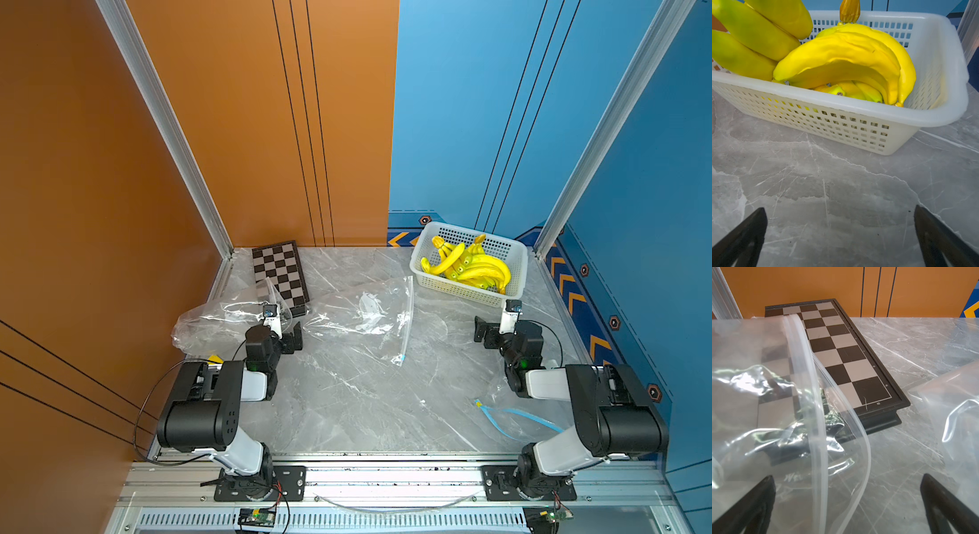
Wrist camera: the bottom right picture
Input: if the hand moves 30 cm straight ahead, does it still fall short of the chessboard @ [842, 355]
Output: no
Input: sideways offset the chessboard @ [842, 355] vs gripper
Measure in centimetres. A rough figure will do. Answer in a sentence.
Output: To be in line with the chessboard @ [842, 355], the fingertips should slide 1 cm to the left.
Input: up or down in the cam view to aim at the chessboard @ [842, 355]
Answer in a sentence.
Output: As shown by the wrist cam, the gripper reaches the chessboard @ [842, 355] in aim by moving up.
